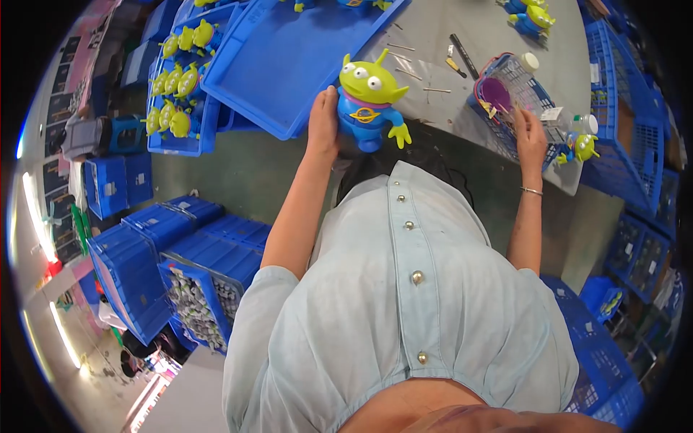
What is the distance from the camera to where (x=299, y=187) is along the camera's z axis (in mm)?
334

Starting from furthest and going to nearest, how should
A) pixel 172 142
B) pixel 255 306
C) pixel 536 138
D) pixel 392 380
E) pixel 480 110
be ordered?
pixel 172 142
pixel 480 110
pixel 536 138
pixel 255 306
pixel 392 380

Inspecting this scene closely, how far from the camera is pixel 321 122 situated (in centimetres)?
32.6

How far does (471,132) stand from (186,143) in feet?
2.96

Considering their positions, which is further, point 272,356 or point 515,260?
point 515,260

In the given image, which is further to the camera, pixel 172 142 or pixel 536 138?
pixel 172 142

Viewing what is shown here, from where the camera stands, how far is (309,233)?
1.134ft

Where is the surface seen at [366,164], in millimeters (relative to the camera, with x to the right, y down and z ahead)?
(12, -105, 405)

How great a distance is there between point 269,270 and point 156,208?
150.6cm

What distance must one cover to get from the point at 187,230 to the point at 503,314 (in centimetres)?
151.4

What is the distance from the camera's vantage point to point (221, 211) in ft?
4.47

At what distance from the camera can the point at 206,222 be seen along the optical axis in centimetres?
123.0

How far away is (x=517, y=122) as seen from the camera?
11.78 inches

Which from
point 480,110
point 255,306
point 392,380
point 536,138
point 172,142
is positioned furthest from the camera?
point 172,142

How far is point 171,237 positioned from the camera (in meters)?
0.95

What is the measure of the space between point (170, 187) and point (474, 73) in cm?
232.2

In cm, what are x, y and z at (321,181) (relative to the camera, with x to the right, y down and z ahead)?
(-6.2, -6.2, 35.2)

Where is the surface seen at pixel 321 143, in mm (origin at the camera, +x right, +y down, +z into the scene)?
(-60, -120, 328)

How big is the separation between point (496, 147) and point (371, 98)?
40.9cm

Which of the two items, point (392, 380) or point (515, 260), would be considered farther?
point (515, 260)

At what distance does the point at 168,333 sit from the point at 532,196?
2836 mm

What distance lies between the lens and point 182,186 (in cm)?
145.7

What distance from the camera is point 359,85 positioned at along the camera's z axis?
259 mm
